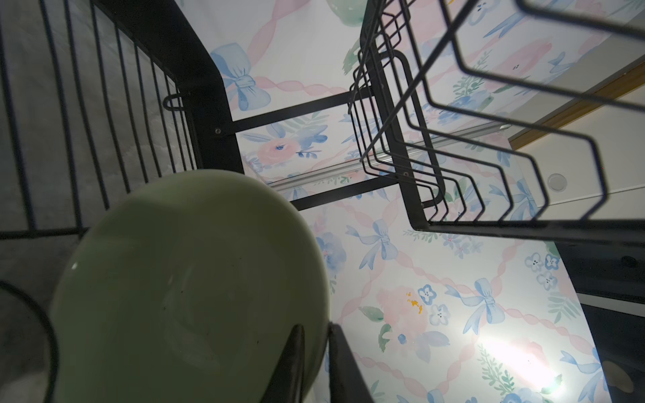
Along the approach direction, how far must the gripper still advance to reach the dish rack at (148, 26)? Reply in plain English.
Along the gripper's pointing direction, the dish rack lies ahead of the fingertips by 15.0 centimeters.

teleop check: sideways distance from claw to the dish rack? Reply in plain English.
To line the gripper up with the dish rack, it needs to move 12.9 centimeters to the left.

